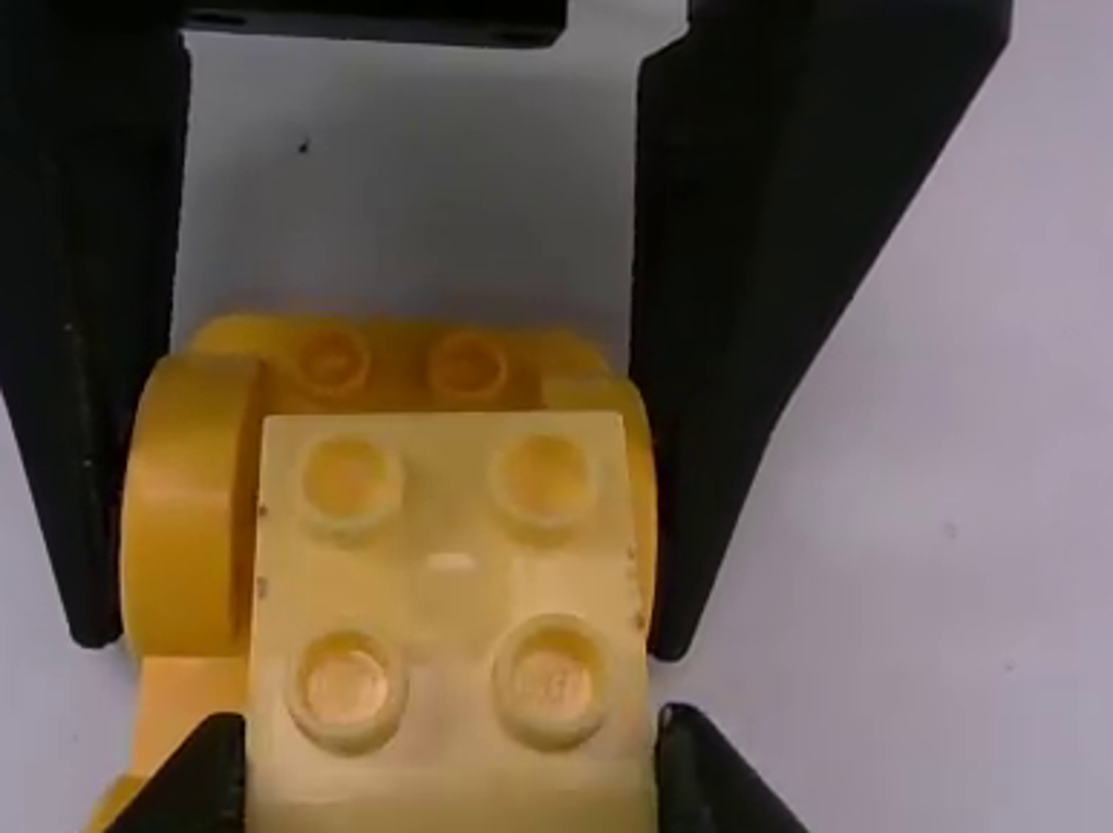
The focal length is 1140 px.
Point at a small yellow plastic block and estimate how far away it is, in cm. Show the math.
Pixel: (448, 704)
Endpoints: (248, 719), (646, 712)
Apparent size = √((646 − 248)² + (719 − 712)²) = 398 px
True size ≈ 3.2 cm
Depth = focal length × true size ÷ apparent size = 1140 × 3.2 ÷ 398 = 9.2 cm
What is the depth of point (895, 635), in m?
0.143
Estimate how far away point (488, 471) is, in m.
0.099
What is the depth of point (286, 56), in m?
0.184
